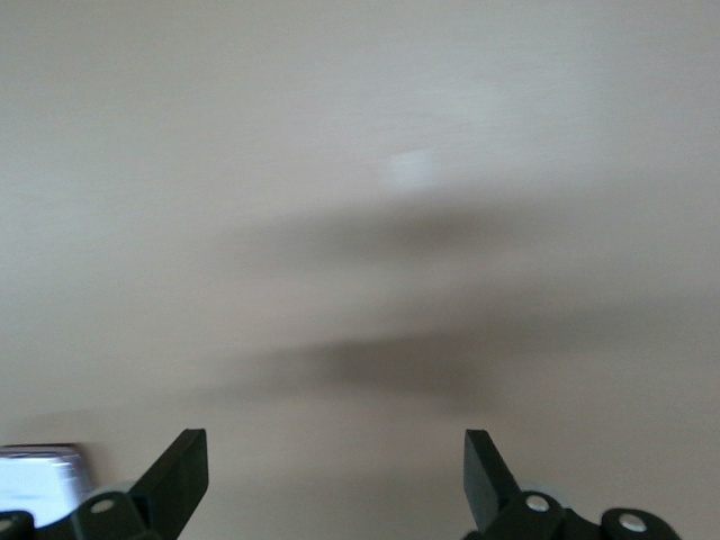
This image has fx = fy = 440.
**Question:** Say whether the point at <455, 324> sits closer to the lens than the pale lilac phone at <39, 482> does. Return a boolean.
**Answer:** True

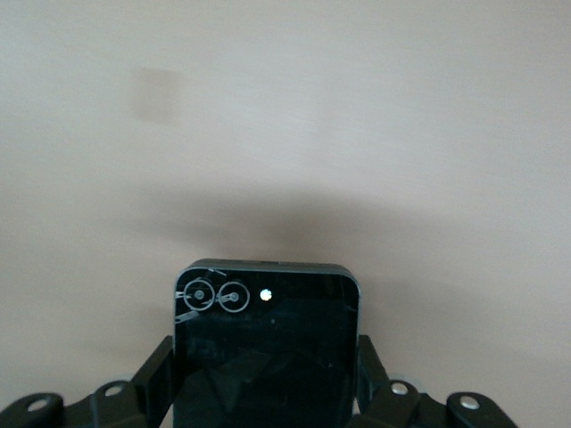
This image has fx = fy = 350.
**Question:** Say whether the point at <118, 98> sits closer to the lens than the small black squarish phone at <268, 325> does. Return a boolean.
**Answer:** False

